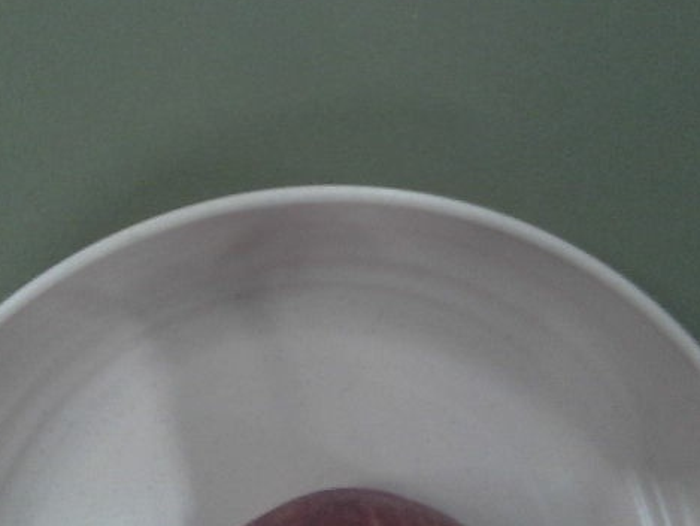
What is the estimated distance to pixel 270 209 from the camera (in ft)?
0.445

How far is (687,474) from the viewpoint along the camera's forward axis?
0.154 m

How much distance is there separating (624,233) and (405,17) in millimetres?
74

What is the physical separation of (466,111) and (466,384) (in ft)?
0.211

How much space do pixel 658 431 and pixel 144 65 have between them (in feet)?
0.462

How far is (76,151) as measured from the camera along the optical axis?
0.157m

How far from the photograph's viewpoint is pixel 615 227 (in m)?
0.173

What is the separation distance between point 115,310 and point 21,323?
19 mm

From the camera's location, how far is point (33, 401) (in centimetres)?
14.7

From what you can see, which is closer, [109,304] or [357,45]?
[109,304]

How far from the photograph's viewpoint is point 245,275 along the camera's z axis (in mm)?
148

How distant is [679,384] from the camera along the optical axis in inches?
5.92

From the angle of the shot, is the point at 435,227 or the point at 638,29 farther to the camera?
the point at 638,29

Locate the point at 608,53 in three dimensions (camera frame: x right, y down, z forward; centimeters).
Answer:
(6.2, -5.1, 17.1)

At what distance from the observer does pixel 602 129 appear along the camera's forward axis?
0.563ft

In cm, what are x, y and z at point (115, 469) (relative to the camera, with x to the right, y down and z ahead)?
(-5.3, 4.7, 15.5)

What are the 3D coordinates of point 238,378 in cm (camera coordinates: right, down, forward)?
(-2.5, 2.6, 15.6)

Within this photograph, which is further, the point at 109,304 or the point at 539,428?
the point at 539,428

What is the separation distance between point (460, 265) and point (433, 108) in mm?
41

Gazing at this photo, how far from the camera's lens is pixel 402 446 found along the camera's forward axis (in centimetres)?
16.2

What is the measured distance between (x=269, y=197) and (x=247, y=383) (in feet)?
0.152
